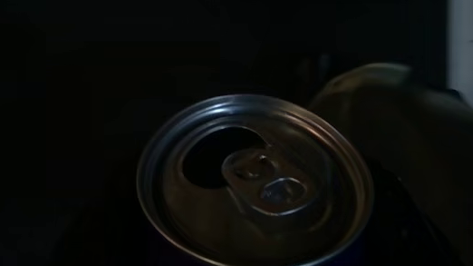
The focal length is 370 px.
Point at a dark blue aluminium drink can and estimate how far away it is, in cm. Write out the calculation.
Pixel: (255, 193)
Edge pixels: (149, 219), (368, 218)
Apparent size = √((368 − 149)² + (219 − 218)²) = 219 px
Real size ≈ 4.2 cm
Distance = focal length × real size ÷ apparent size = 370 × 4.2 ÷ 219 = 7.1 cm
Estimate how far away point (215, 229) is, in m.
0.070
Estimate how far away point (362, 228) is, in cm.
6.7
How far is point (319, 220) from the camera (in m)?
0.071
